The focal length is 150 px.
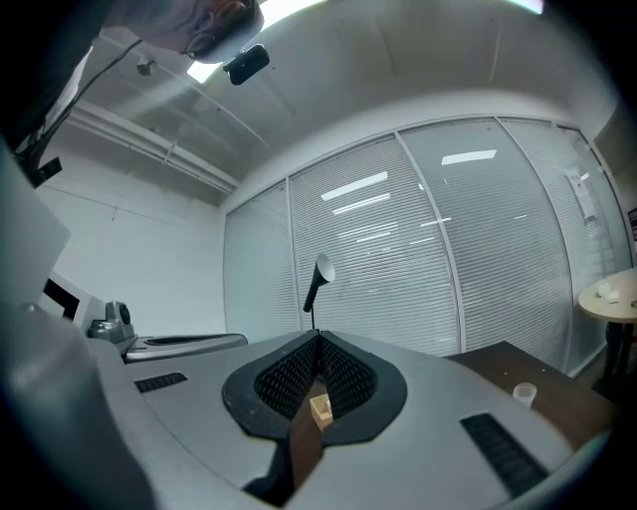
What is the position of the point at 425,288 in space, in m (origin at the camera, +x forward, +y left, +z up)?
(0.761, -0.622, -0.176)

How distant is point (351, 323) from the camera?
3.039 feet

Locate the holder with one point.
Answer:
[319,408]

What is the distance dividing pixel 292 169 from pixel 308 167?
18.7 centimetres

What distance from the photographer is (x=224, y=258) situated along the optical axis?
66.19 inches

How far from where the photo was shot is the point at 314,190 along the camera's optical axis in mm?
1226

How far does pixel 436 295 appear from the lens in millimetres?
725

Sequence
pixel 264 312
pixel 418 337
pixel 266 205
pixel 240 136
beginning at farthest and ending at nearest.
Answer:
pixel 240 136
pixel 266 205
pixel 264 312
pixel 418 337

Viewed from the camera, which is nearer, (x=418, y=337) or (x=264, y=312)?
(x=418, y=337)

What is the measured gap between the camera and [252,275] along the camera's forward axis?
4.606 ft

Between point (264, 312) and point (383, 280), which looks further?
point (264, 312)

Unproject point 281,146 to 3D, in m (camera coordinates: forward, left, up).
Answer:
(1.525, 0.444, 1.322)

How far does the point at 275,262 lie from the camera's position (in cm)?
129.5

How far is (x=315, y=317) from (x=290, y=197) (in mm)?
1057

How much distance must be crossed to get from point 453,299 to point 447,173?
32.11 inches

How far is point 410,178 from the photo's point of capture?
87.5cm

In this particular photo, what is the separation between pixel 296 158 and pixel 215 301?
1815mm

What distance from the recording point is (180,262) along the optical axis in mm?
1325
